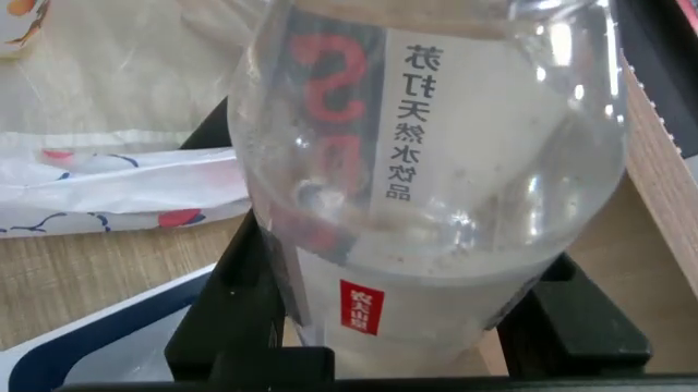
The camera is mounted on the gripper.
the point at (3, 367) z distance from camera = 0.125 m
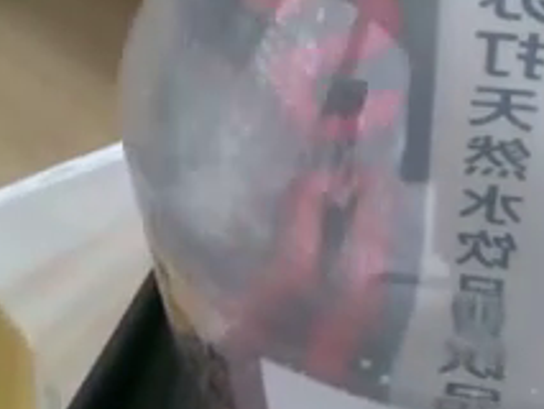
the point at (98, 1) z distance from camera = 0.530 m
